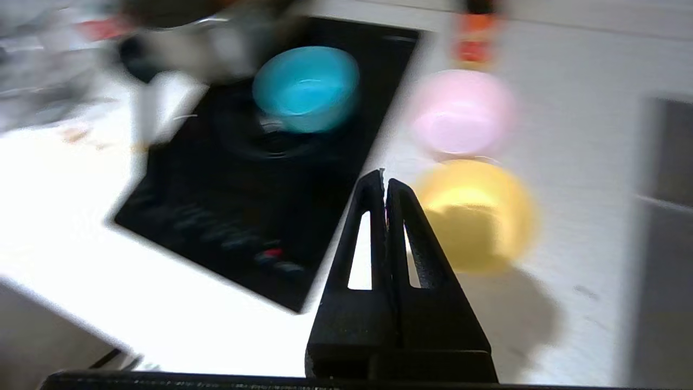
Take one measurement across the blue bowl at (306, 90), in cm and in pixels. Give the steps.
True size ≈ 11.6 cm
Edges: (306, 46), (306, 132)
Size in the image = 132 − 46 = 86 px
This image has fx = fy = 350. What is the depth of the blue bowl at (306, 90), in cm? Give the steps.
Distance = focal length × true size ÷ size in the image = 350 × 11.6 ÷ 86 = 47.2 cm
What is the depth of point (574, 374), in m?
0.295
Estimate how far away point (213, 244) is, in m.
0.425
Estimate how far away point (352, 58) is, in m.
0.519
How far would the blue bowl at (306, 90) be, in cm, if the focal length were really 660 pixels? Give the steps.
Distance = focal length × true size ÷ size in the image = 660 × 11.6 ÷ 86 = 89.0 cm
